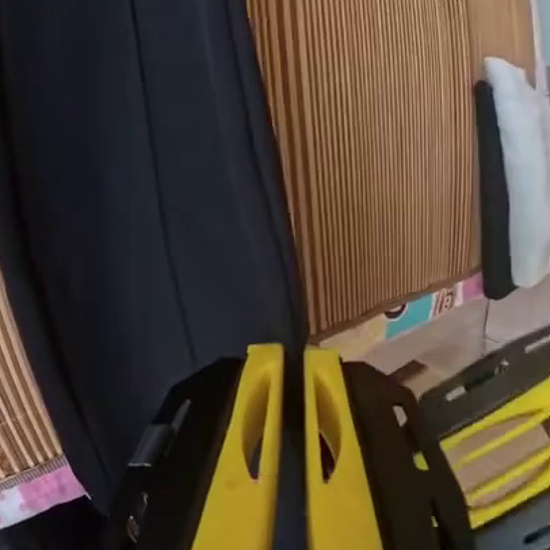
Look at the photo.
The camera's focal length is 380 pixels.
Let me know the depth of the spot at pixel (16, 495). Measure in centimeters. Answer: 25.0 cm or so.
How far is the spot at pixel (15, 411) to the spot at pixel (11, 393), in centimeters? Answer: ~1.6 cm
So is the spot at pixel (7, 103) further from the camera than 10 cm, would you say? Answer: yes
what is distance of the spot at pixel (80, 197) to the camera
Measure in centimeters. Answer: Maybe 25.8 cm.
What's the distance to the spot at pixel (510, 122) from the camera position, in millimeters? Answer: 542 mm, roughly.
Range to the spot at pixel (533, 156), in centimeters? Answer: I'd say 54.9 cm.
